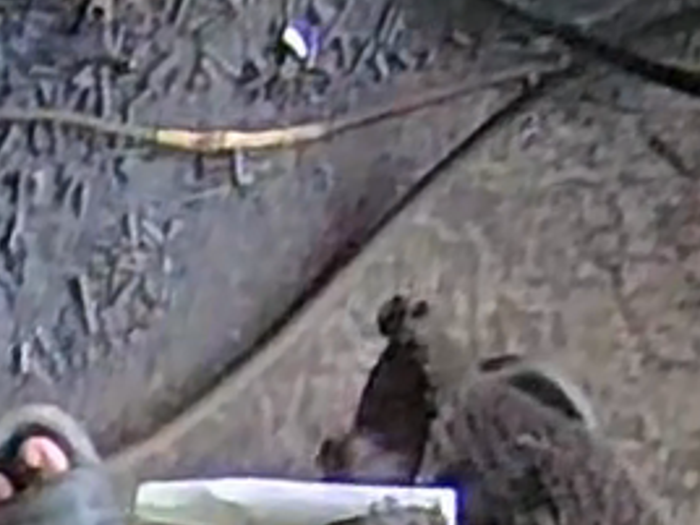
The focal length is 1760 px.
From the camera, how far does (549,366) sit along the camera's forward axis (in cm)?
111.2

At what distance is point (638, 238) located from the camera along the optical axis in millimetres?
1111

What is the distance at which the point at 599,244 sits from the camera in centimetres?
111.0

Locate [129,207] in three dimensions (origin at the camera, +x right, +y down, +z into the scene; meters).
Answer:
(-0.139, -0.035, 1.106)

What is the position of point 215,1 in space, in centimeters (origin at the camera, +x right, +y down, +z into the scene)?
(-8.3, -16.1, 108.7)

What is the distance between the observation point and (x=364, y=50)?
109.2 cm

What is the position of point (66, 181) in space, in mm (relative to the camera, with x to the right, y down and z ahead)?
(-179, -51, 1104)

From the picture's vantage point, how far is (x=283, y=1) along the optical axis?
109.0cm

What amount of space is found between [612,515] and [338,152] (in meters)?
0.801

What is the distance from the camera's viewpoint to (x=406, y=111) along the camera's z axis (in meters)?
1.093

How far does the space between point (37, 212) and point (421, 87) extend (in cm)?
25.3

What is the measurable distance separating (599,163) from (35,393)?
1.252 feet

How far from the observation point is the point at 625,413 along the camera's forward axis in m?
1.115

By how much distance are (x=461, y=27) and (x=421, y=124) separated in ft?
0.204

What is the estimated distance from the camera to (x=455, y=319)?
1103mm

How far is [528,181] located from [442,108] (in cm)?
7.0

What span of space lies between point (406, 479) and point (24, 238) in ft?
2.711

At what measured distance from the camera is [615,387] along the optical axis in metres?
1.116
